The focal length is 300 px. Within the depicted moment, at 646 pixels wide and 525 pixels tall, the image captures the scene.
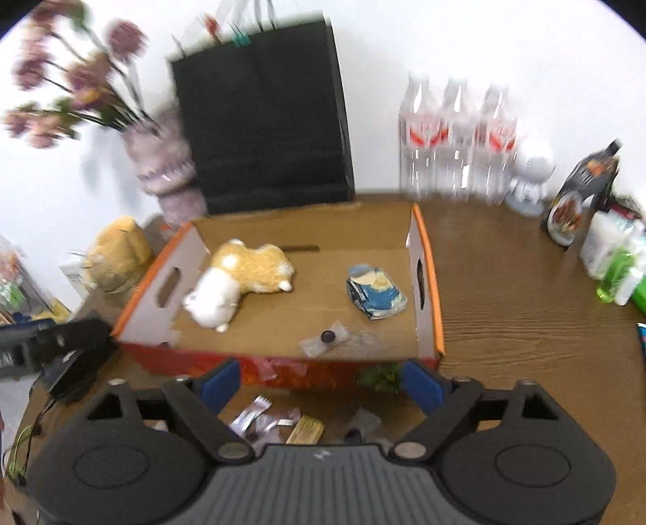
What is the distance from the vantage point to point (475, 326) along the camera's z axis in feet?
1.01

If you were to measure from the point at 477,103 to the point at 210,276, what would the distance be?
0.50 metres

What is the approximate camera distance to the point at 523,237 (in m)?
0.40

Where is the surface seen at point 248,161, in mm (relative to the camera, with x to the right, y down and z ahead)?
(-120, -205, 434)

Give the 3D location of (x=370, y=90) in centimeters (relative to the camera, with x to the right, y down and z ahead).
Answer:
(7.8, -33.9, 42.2)

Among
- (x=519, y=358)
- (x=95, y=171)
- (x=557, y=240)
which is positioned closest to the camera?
(x=519, y=358)

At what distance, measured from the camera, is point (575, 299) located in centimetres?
30.2

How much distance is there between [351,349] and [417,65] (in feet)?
1.48

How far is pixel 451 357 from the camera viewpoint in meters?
0.29

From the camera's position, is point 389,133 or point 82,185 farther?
point 82,185

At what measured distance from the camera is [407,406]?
0.845ft

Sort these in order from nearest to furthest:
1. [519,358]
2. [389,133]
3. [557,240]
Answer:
[519,358]
[557,240]
[389,133]

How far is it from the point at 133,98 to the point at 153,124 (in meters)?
0.07

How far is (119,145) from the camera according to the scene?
0.54 meters

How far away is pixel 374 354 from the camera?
11.91 inches

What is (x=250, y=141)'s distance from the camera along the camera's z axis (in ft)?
1.35

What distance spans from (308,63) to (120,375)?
1.587 ft

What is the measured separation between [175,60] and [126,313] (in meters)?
0.38

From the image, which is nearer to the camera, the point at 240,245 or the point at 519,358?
the point at 519,358

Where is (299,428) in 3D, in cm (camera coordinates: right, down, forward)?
(-2.2, 12.1, 24.7)

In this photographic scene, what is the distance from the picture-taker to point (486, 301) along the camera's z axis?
329 millimetres

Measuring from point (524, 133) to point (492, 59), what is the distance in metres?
0.15

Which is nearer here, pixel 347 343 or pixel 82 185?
pixel 347 343
